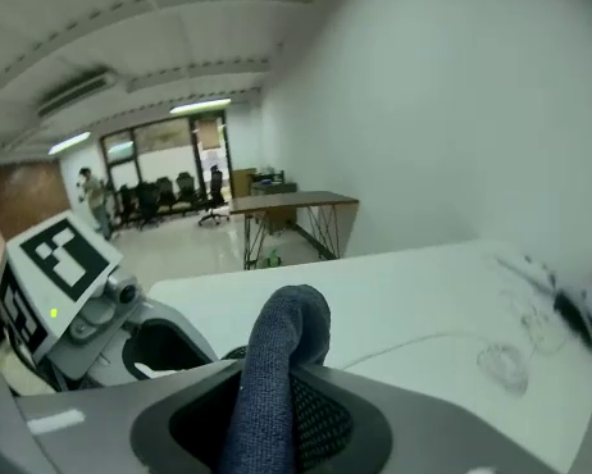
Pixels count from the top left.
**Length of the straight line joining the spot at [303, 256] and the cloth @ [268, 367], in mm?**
Straight line: 2068 mm.

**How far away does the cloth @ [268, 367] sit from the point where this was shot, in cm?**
Estimated at 7.4 cm.

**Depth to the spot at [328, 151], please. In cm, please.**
174.9 cm.

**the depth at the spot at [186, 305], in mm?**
It's about 331 mm away.

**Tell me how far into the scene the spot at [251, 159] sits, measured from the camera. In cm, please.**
I'd estimate 436.9 cm.

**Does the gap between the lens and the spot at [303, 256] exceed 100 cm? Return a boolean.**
true

